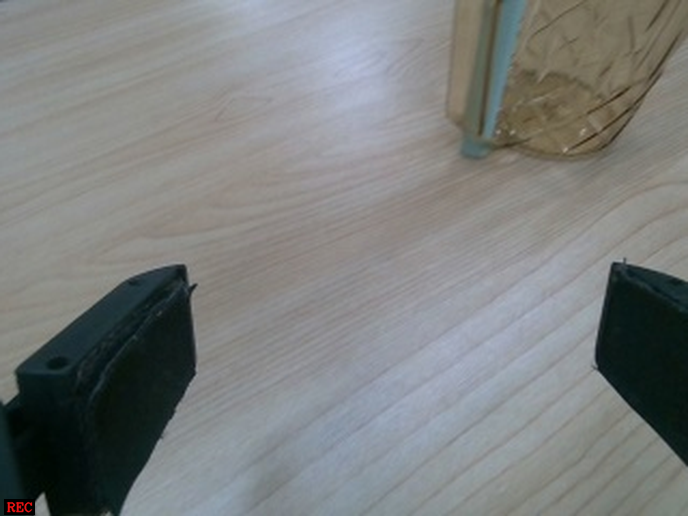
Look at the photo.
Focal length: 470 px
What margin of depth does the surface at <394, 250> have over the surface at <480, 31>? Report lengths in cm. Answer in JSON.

{"value_cm": 3.4}

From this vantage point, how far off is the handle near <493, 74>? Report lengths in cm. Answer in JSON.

{"value_cm": 16.9}

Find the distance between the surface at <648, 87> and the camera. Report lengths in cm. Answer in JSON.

{"value_cm": 18.8}

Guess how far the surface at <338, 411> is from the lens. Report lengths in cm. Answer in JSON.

{"value_cm": 15.4}

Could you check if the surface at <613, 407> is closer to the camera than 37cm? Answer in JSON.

{"value": true}

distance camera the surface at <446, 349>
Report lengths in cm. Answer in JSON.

{"value_cm": 16.6}

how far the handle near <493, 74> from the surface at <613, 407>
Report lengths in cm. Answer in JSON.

{"value_cm": 12.3}

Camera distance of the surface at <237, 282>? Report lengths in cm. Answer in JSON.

{"value_cm": 18.3}

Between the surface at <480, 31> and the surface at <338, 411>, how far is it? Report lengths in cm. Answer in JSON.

{"value_cm": 13.6}

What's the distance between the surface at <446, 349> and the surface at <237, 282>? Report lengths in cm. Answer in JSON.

{"value_cm": 8.3}

